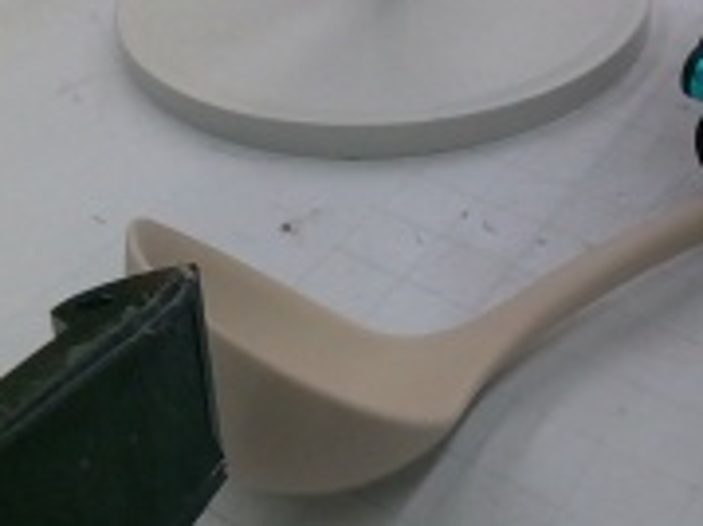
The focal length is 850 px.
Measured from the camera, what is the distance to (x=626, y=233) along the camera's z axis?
0.218 m

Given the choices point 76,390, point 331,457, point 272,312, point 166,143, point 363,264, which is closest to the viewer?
point 76,390

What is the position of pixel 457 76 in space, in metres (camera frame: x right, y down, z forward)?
(0.037, -0.064, 0.292)

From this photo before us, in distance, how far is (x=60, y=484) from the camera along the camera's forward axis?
0.070 metres

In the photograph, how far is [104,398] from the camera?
0.076 m

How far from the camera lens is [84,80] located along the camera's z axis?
33.5 cm

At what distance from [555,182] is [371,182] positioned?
58 millimetres

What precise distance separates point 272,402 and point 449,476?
0.050 metres

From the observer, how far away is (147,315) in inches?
3.31

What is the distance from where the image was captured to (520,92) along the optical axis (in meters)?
0.280

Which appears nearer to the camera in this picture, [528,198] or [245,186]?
[528,198]

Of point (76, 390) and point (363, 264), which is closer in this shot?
point (76, 390)

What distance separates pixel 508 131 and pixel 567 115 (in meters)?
0.024

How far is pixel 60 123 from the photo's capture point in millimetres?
316

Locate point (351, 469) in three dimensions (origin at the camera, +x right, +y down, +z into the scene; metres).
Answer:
(0.001, 0.041, 0.175)

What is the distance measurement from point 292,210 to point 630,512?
0.451 ft

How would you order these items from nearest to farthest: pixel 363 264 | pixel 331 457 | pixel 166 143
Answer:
pixel 331 457 < pixel 363 264 < pixel 166 143

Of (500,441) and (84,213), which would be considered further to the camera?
(84,213)

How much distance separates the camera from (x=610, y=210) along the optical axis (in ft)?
0.814

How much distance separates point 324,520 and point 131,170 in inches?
5.83

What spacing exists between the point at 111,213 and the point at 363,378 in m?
0.109

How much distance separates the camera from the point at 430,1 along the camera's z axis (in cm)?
33.4

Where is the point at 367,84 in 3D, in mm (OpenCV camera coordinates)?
(6, -61, 294)
